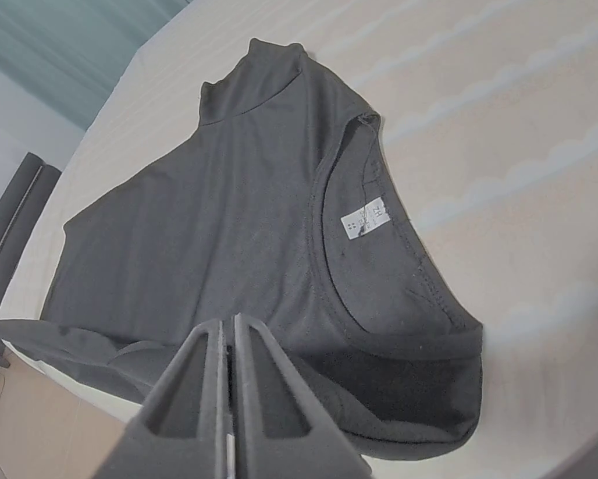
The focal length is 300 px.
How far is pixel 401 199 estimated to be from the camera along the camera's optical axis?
20.7 cm

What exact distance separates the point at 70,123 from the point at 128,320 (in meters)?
2.73

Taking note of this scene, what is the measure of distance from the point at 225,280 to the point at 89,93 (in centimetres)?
240.4

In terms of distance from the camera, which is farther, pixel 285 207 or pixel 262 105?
pixel 262 105

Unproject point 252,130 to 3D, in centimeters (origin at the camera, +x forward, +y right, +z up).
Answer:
(31.8, -4.9, 12.1)

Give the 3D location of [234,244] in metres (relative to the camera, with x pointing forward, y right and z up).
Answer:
(0.262, -0.055, -0.005)

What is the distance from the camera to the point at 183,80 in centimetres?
55.5

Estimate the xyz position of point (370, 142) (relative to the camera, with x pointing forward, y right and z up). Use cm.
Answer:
(23.1, 5.8, 7.3)

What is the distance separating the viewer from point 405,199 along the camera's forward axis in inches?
8.10

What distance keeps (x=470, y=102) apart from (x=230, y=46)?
0.48 meters

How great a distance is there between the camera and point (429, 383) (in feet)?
0.50

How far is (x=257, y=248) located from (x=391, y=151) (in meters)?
0.13

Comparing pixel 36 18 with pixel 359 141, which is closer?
pixel 359 141

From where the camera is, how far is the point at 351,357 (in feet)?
0.57

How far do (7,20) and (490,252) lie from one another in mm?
2584

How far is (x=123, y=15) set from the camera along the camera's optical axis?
1.21 meters

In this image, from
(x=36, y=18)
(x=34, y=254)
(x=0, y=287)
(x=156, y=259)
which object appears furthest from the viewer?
(x=0, y=287)

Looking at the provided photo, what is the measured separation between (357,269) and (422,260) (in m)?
0.04

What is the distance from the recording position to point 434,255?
18.3 centimetres

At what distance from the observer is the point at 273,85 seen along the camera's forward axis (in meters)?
0.32

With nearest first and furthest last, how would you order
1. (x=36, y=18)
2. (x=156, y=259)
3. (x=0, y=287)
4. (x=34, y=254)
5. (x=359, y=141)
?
(x=359, y=141) < (x=156, y=259) < (x=34, y=254) < (x=36, y=18) < (x=0, y=287)

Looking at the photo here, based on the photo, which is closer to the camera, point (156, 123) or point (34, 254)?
point (156, 123)

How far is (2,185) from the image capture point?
1533 mm
